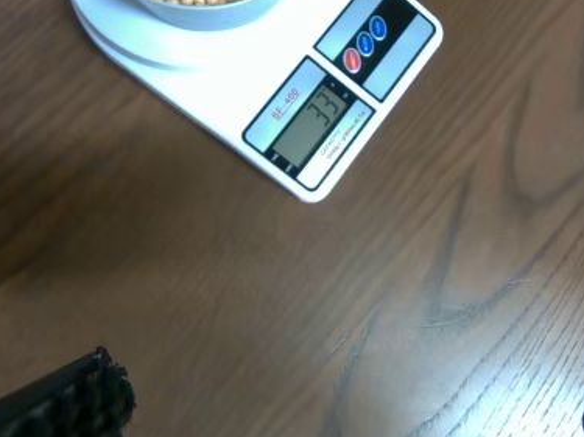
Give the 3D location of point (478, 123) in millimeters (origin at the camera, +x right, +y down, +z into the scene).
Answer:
(128, -65, 332)

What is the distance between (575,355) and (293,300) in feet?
0.620

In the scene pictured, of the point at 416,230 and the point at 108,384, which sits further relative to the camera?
the point at 416,230

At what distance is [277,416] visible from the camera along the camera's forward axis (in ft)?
1.002

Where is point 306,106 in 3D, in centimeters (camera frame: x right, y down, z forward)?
(0.9, -6.9, 31.1)

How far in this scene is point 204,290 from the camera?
1.032ft

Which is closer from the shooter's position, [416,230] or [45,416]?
[45,416]

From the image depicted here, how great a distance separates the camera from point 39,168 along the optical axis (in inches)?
12.72

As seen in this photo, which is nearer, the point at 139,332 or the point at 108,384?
the point at 108,384

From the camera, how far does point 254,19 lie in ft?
0.957

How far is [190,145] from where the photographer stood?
326 mm

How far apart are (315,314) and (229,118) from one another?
12.9cm

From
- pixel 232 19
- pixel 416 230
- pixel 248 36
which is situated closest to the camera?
pixel 232 19

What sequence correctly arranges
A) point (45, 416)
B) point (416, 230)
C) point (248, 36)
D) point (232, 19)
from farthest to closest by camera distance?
point (416, 230) → point (248, 36) → point (232, 19) → point (45, 416)

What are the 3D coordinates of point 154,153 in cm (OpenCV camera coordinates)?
(-8.3, -4.1, 32.5)

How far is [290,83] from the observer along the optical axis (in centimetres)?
31.1

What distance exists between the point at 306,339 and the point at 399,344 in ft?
0.191

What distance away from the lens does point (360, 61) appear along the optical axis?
0.317 m

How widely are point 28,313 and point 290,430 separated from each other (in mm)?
165

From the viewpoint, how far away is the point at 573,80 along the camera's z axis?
0.338 metres

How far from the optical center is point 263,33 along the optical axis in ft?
1.005

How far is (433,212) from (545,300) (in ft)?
0.314

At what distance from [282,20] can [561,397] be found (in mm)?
298
